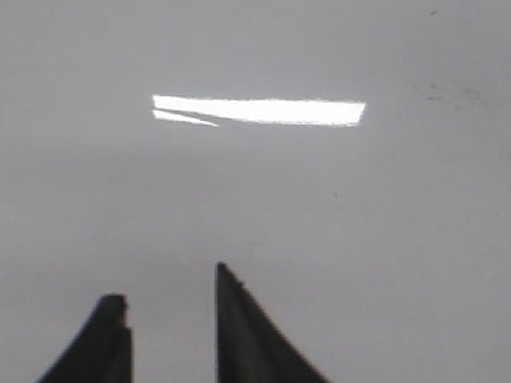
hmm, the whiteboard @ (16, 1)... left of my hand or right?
left
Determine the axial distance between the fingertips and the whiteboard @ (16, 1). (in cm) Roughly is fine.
around 28 cm
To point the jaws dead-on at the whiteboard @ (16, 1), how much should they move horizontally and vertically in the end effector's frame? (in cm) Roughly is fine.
left: 9 cm / up: 3 cm
